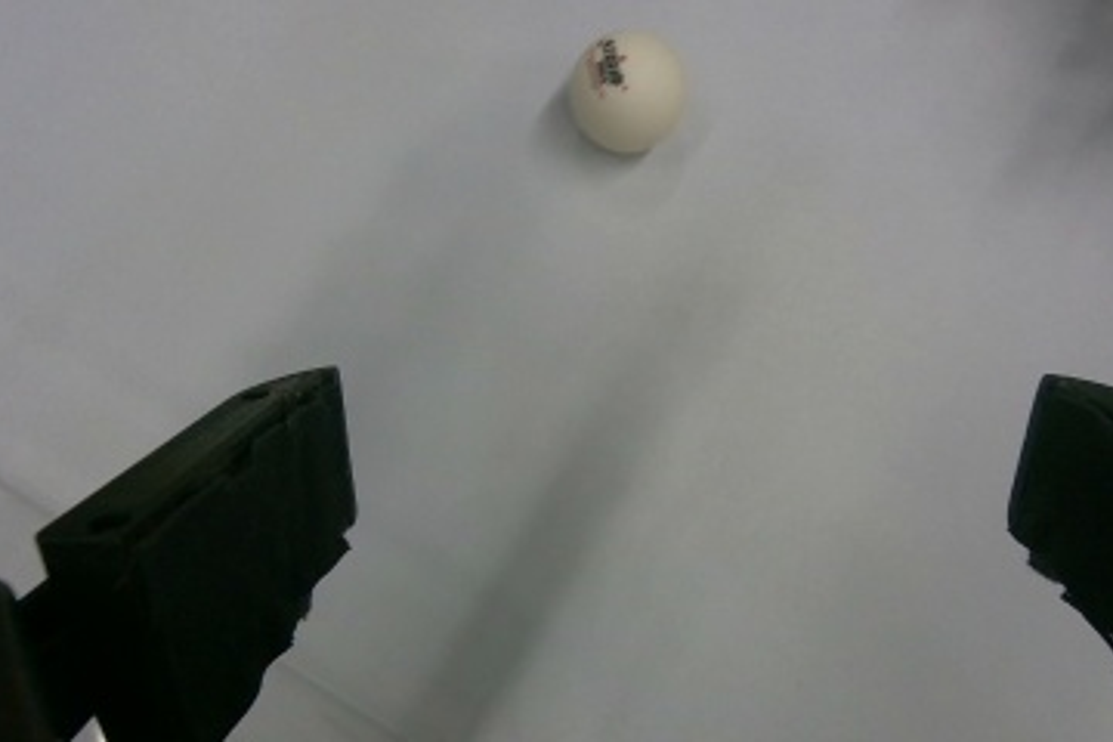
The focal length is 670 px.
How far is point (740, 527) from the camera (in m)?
0.227
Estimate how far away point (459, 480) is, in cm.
22.4
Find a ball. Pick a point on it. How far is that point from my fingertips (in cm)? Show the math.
Where the fingertips would meet: at (675, 416), depth ≈ 11.4 cm
Ball: at (629, 94), depth ≈ 21.7 cm
Ahead = object depth - fingertip depth = 21.7 - 11.4 = 10.3 cm
Right of the fingertips ≈ -0.6 cm
Down from the fingertips ≈ -9.7 cm
Total distance = sqrt(ahead^2 + right^2 + down^2) = sqrt(10.3^2 + (-0.6)^2 + (-9.7)^2) = 14.2 cm
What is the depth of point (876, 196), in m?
0.254
